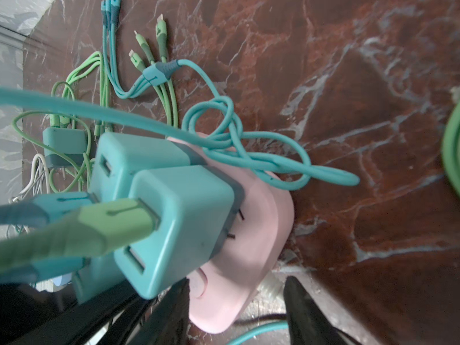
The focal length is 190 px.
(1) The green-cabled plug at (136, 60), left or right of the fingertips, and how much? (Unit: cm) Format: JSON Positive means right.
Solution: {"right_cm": -9.3}
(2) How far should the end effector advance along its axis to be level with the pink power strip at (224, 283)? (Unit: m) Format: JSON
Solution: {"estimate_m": 0.006}
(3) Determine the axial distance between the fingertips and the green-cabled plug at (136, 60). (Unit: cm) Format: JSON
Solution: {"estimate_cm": 15.7}
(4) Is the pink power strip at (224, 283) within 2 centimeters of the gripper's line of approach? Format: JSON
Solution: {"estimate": true}
